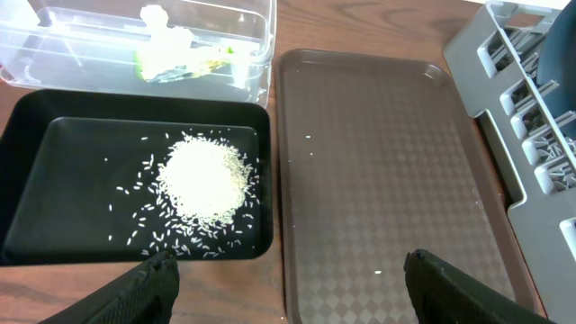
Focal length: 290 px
### How far in front of the end effector tip, along its axis, is the black tray at pixel (75, 149) in inches? Round it.
9in

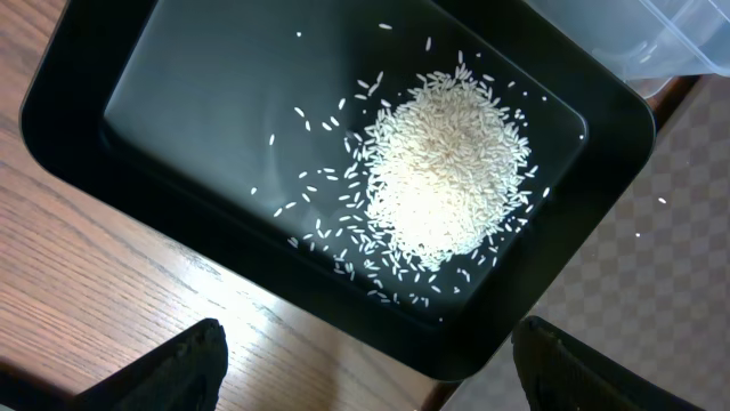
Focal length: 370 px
### How far in front of the end effector tip, along its axis, is the black tray at pixel (155, 144) in inches? Round it.
5in

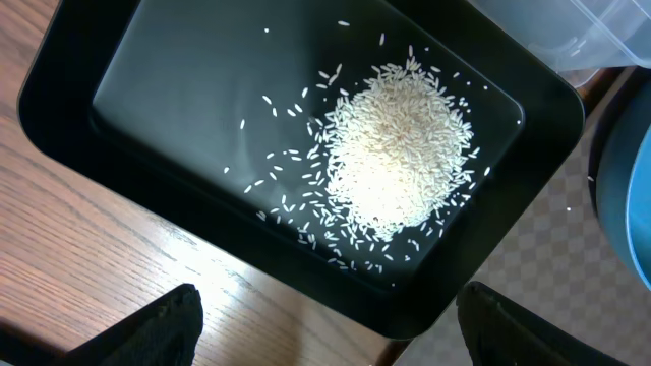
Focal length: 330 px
### How far in front of the end effector tip, along its axis, is the black tray at pixel (134, 120) in inches? Round it.
5in

